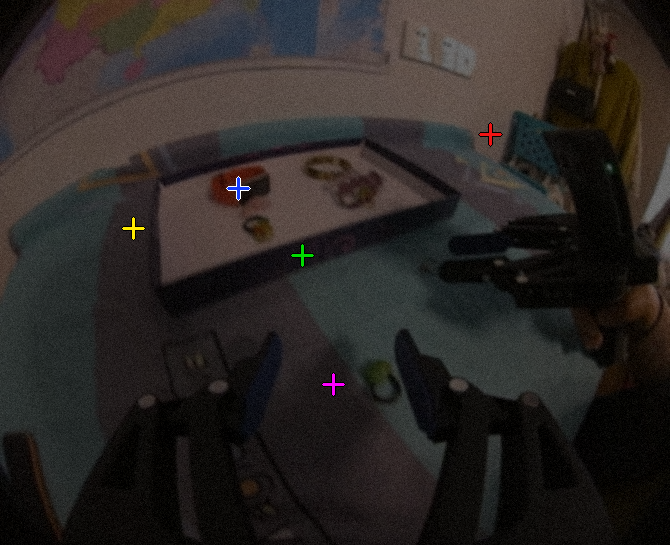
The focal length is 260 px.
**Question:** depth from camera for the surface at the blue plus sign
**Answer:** Somewhere near 22.9 cm.

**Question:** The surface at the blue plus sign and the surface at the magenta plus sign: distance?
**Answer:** Roughly 19.6 cm in a straight line.

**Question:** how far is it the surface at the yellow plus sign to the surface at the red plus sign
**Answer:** I get 92.5 cm.

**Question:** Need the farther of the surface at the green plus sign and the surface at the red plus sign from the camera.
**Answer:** Farther: the surface at the red plus sign

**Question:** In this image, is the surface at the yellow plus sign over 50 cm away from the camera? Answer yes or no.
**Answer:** no

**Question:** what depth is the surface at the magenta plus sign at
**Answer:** Somewhere near 13.5 cm.

